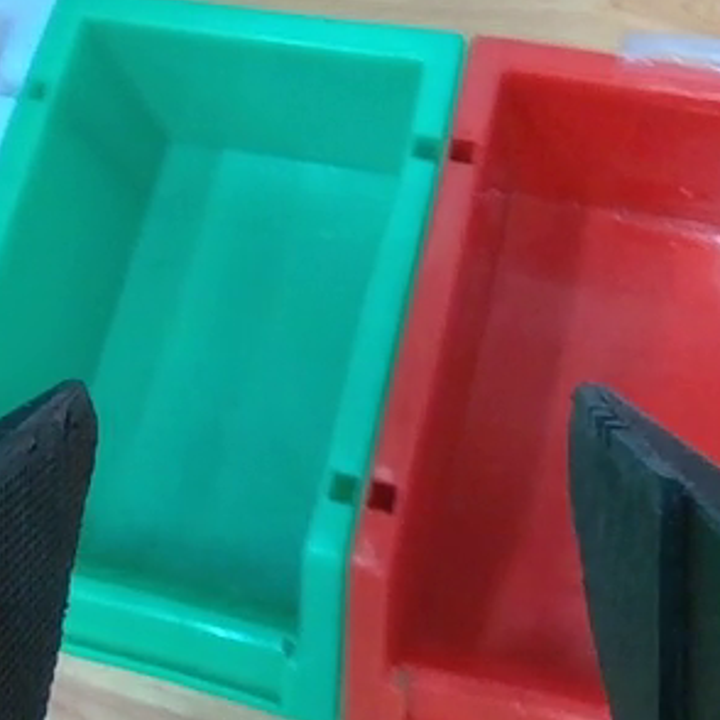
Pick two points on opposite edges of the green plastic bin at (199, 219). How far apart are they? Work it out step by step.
Physical span ≈ 18.3 cm
Opposite edges: (97, 659), (224, 5)
Span in the image = √((224 - 97)² + (659 - 5)²) = 666 px
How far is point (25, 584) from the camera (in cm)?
11.7
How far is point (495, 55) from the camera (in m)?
0.28
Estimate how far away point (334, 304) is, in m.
0.34
